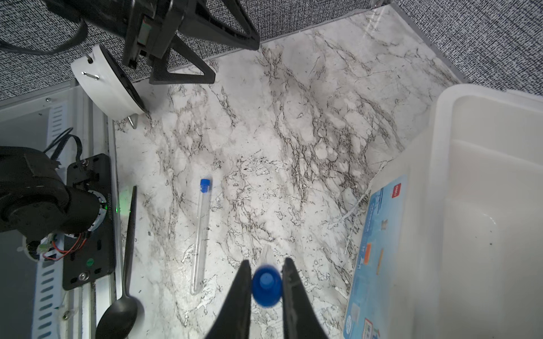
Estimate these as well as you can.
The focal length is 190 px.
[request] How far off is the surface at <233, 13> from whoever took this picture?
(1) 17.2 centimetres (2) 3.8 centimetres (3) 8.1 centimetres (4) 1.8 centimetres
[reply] (1) 17.2 centimetres
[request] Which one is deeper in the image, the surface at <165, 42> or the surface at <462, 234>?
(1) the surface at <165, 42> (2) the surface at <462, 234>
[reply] (2) the surface at <462, 234>
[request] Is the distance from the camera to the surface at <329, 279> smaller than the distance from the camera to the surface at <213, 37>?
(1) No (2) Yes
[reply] (1) No
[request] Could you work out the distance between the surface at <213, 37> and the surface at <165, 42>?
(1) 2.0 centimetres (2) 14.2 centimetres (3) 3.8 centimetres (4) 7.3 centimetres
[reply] (3) 3.8 centimetres
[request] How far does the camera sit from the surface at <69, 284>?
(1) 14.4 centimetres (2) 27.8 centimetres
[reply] (2) 27.8 centimetres
